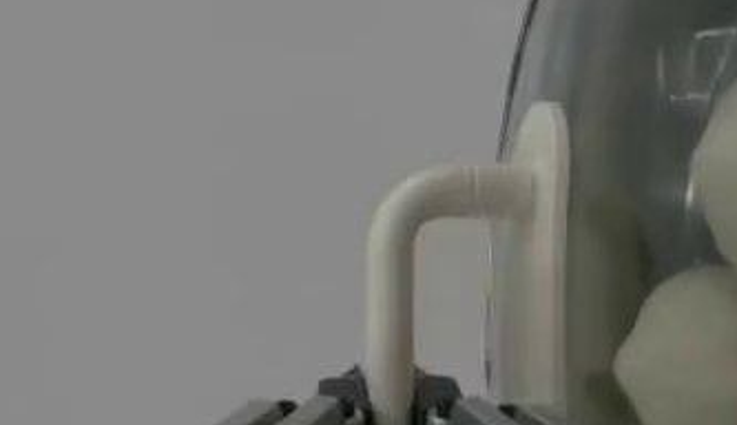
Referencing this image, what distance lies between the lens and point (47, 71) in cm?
49.1

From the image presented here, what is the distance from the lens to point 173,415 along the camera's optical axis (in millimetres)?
476

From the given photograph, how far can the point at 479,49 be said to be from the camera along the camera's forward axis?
0.519m

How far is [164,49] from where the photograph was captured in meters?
0.498

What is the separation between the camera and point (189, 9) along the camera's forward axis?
1.647 feet

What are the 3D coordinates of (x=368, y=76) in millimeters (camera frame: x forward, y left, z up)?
(510, 0, 95)

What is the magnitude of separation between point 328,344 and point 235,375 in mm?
65

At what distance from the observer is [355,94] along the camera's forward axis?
50.8 centimetres

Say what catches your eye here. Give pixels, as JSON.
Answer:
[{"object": "handle", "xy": [401, 251]}]

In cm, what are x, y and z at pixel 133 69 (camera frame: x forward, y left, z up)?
(49.5, 16.1, 9.7)

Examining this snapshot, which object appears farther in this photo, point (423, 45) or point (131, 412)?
point (423, 45)

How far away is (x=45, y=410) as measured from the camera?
18.44 inches

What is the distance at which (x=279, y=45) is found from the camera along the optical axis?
0.506 m

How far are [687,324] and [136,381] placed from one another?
0.360 metres

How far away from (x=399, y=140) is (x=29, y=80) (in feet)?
0.838

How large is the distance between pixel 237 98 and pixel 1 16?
0.172 meters
